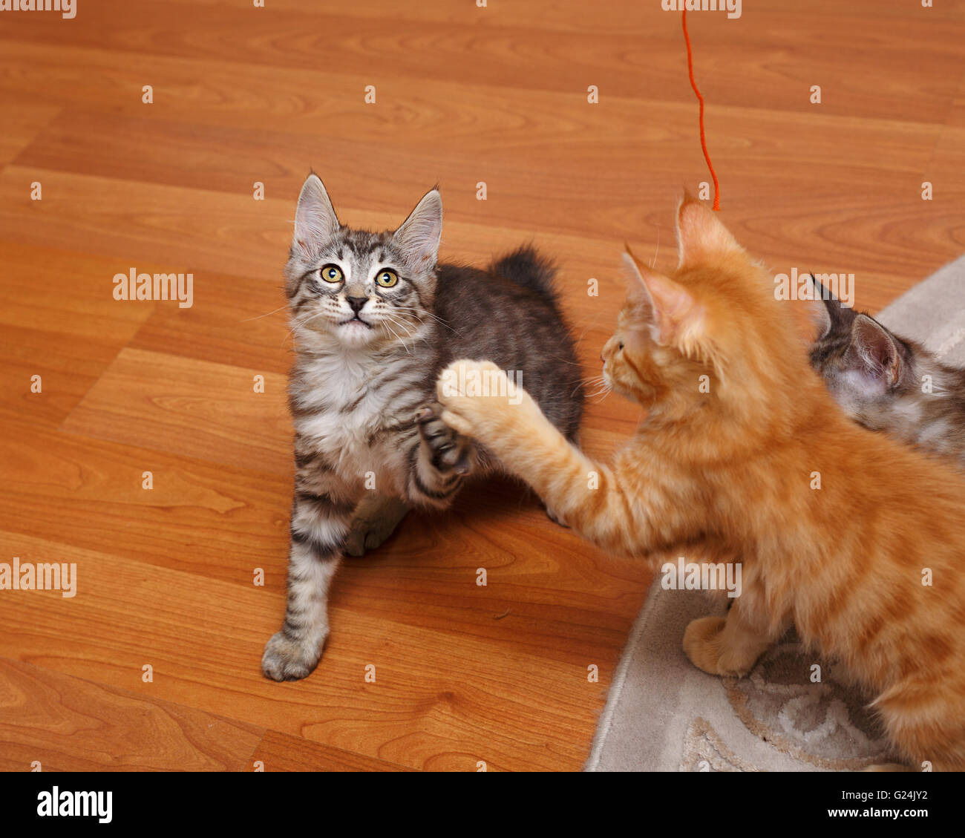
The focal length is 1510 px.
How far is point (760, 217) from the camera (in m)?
0.997
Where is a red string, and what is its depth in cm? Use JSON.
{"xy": [701, 113], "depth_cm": 89.0}
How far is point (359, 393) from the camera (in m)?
0.773
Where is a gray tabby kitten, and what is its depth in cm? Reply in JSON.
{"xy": [393, 386], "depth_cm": 77.4}
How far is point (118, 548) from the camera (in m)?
0.853
